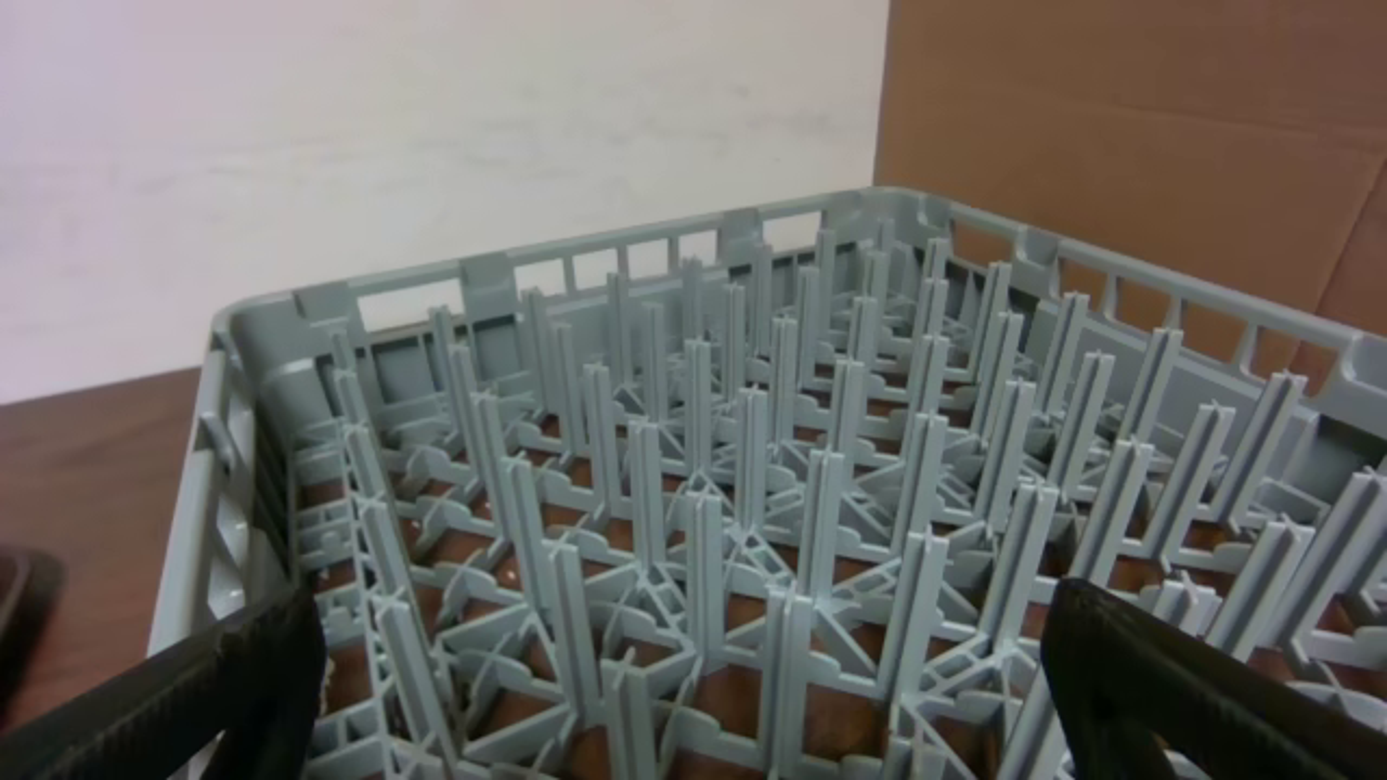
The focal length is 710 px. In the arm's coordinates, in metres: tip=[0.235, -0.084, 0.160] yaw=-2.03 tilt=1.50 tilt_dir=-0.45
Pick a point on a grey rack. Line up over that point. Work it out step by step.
Grey rack: at (850, 404)
Where the gripper would land: below the image
Error right in the image ≈ 0.074 m
Error up in the image ≈ 0.237 m
Image right, in the arm's axes = (cos(yaw), sin(yaw)) = (cos(-2.03), sin(-2.03)) = (-0.443, -0.896)
Image up, in the arm's axes = (-sin(yaw), cos(yaw)) = (0.896, -0.443)
Move = error right × image right + error up × image up = 0.074 × (-0.443, -0.896) + 0.237 × (0.896, -0.443) = (0.180, -0.171) m
Target = tip + move = (0.235, -0.084) + (0.180, -0.171) = (0.415, -0.255) m
Length of the move = √(0.180² + (-0.171)²) = 0.248 m
Lined up before the move (within 0.02 m)? 0.248 ≥ 0.02, so no
